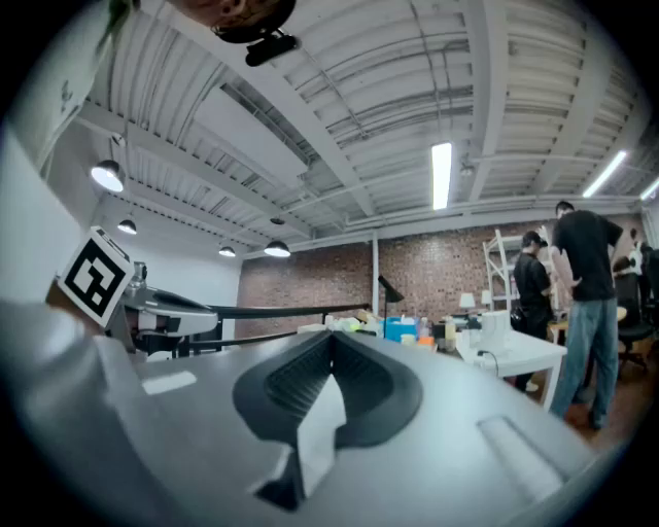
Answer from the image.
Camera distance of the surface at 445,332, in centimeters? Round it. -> Approximately 79 centimeters
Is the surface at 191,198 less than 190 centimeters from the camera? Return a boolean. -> False
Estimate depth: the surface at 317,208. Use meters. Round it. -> Approximately 2.96 meters
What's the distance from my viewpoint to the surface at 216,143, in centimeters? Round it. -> Approximately 128 centimeters
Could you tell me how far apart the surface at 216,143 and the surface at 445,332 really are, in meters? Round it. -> Approximately 2.73 meters
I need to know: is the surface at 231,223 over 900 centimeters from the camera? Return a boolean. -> False
